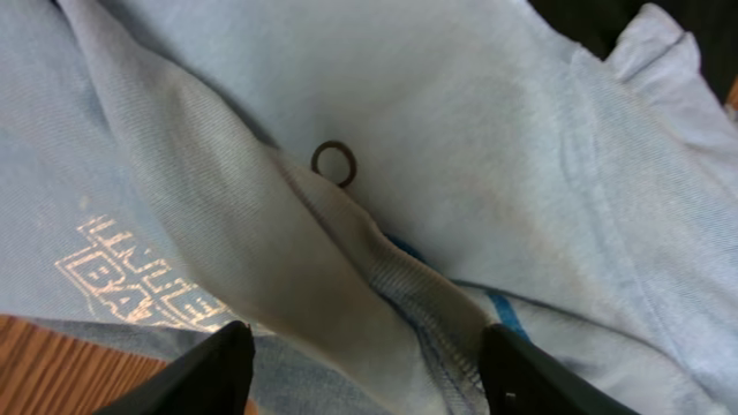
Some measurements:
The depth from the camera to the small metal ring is 116 millimetres.
